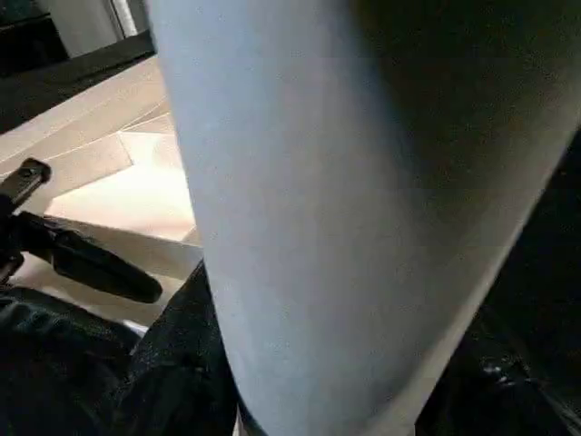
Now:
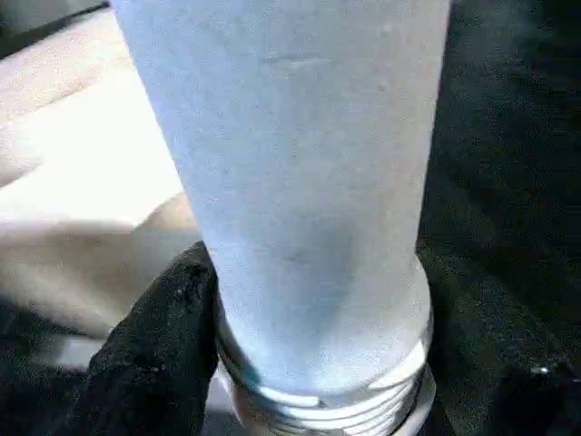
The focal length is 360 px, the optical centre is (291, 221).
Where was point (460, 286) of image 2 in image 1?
on the gripper
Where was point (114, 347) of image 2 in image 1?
on the gripper
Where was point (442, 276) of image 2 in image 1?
on the gripper
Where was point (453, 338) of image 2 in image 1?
on the gripper
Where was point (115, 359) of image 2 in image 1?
on the gripper
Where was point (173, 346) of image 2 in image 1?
on the gripper
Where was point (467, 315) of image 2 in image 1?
on the gripper
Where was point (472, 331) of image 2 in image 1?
on the gripper
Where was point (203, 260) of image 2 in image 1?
on the gripper
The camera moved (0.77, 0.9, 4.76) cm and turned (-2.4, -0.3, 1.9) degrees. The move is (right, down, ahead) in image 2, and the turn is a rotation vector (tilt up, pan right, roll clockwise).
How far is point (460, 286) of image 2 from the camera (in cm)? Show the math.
Match in image 1: it moves with the camera, so can't triangulate
Depth by eye ≈ 7.6 cm
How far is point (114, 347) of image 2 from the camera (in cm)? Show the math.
Match in image 1: it moves with the camera, so can't triangulate
Depth by eye ≈ 6.2 cm
